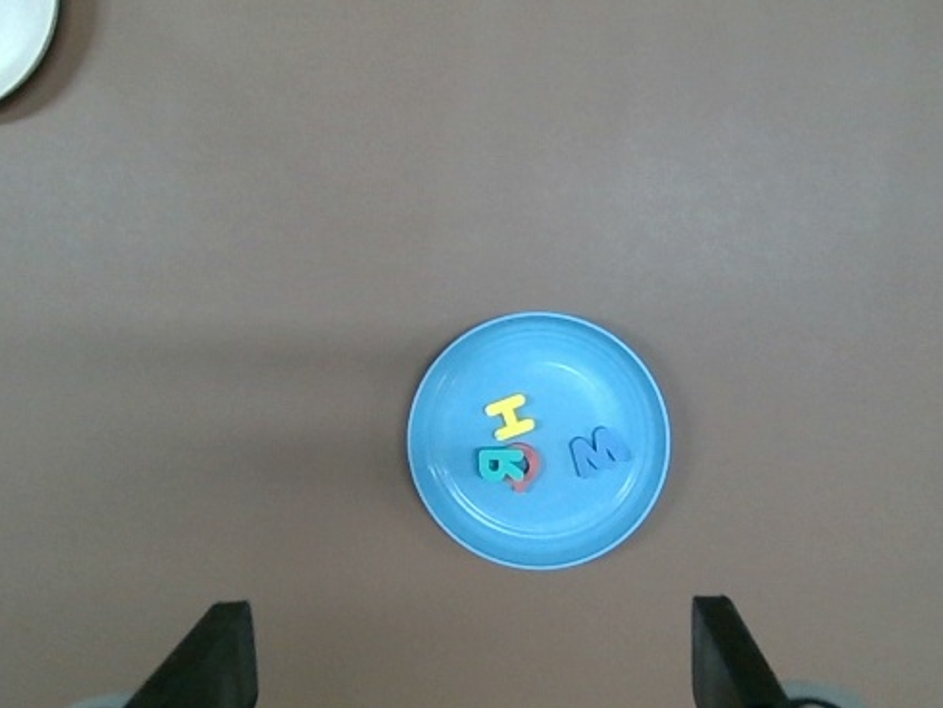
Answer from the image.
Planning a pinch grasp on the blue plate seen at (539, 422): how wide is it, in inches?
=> 7.7 inches.
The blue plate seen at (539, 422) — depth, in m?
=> 0.576 meters.
